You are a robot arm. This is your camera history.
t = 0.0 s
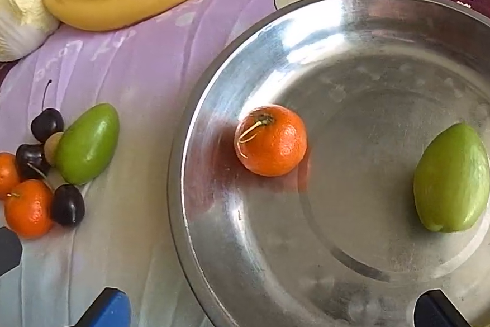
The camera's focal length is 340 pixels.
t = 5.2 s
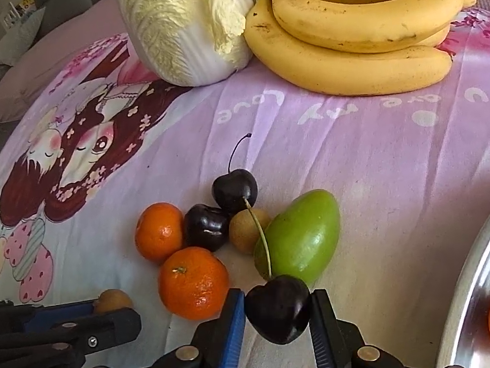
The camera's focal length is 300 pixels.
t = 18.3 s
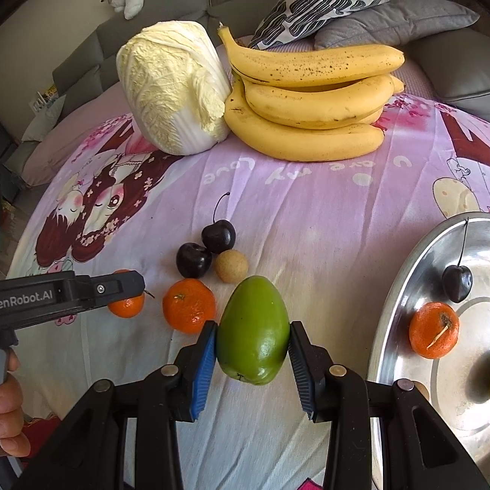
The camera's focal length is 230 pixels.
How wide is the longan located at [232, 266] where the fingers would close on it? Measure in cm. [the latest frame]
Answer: Close to 2.7 cm.
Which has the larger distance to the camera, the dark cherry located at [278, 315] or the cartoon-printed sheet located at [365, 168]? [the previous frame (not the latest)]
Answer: I'd go with the cartoon-printed sheet.
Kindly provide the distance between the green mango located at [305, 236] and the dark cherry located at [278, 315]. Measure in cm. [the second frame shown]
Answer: Somewhere around 4.3 cm.
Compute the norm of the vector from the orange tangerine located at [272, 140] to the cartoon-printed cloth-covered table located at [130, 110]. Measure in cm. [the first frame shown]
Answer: Approximately 12.0 cm.
